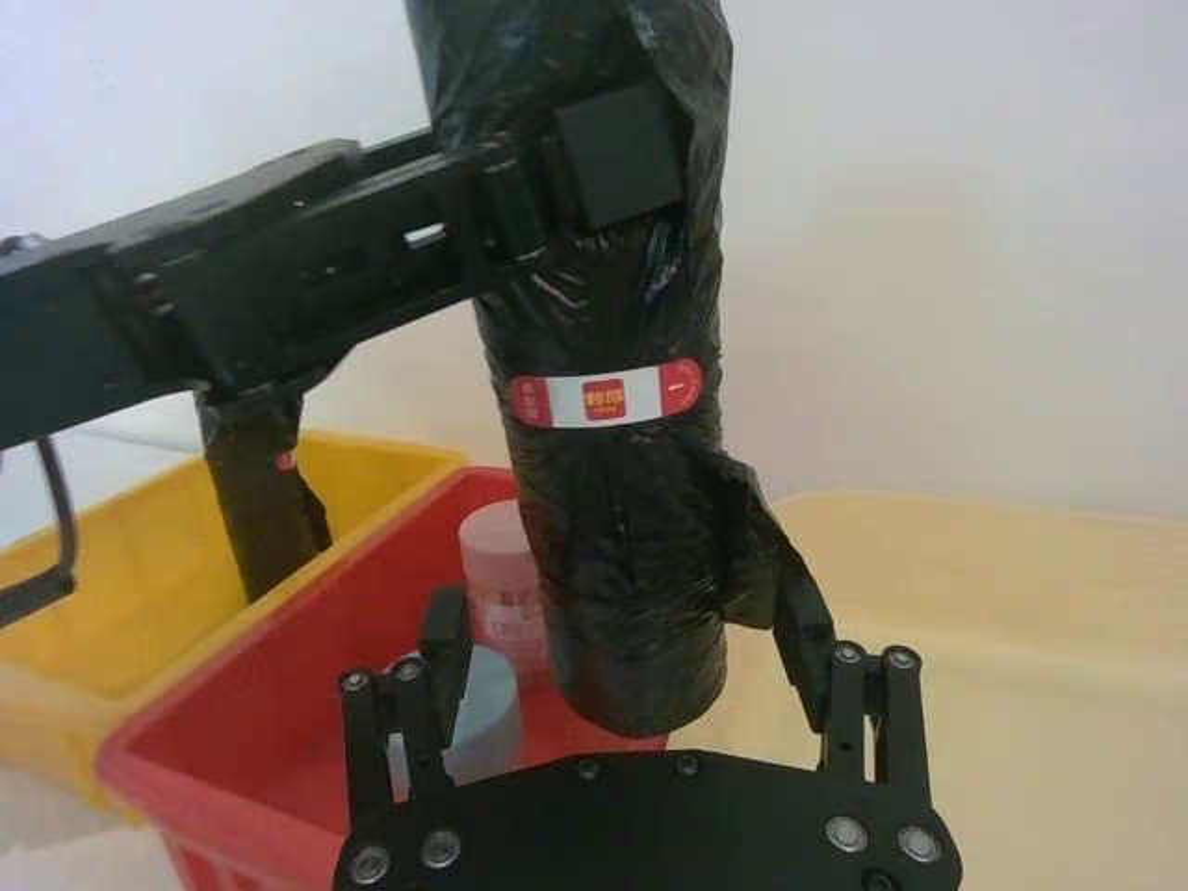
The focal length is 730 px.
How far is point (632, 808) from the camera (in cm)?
10.6
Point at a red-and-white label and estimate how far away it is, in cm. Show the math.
Position in the image: (604, 394)
Edge pixels: (513, 406), (702, 386)
Size in pixels = sqrt((702 - 513)**2 + (406 - 386)**2) = 190 px
Actual size ~ 3.6 cm
Depth = focal length * actual size / size in pixels = 730 * 3.6 / 190 = 13.8 cm
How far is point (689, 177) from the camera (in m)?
0.12
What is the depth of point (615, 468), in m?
0.14
